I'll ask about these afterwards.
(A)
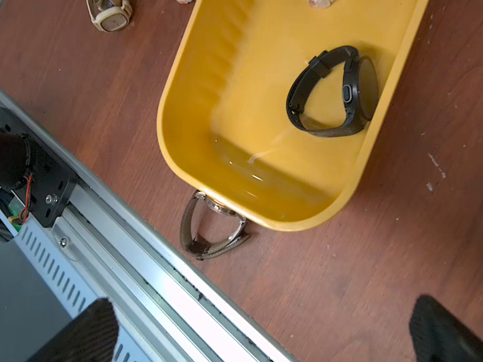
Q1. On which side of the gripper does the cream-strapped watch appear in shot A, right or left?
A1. left

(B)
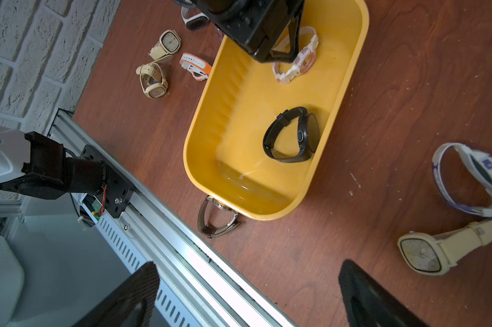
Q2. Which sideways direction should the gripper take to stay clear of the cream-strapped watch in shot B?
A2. right

